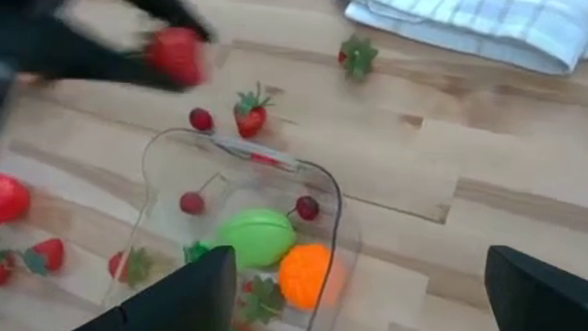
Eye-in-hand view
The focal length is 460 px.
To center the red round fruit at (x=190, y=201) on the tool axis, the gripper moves 14.5 cm to the left and 10.9 cm down.
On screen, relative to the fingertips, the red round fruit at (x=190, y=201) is higher.
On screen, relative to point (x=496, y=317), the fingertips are higher.
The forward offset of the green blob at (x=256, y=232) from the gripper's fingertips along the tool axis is 23.8 cm.
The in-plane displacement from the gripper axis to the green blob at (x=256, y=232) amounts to 7.1 cm to the left and 10.8 cm down.
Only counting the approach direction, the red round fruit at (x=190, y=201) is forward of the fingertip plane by 30.7 cm.
